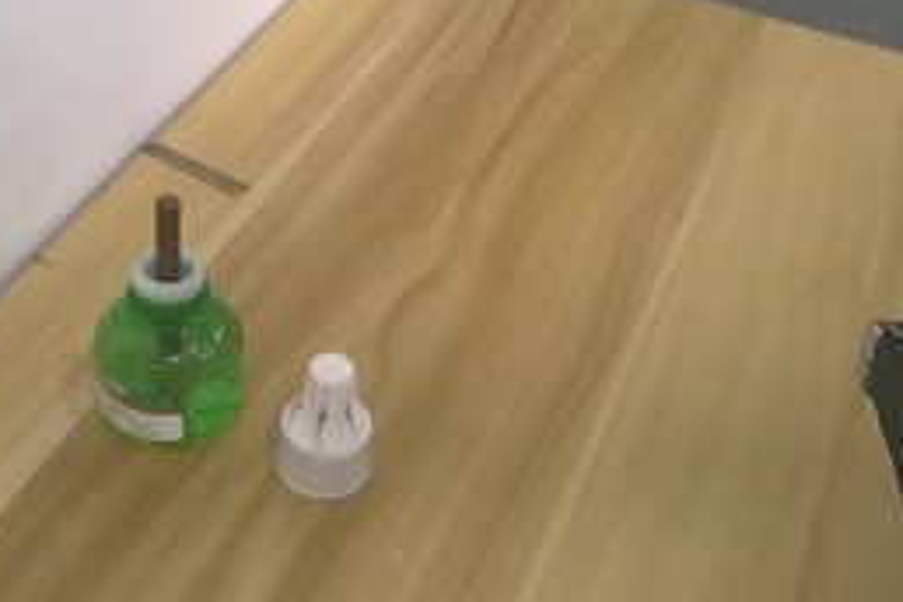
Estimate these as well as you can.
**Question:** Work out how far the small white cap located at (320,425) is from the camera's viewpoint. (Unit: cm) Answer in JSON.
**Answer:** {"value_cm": 39.2}

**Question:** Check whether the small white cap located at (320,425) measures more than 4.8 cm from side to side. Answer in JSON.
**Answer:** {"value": false}

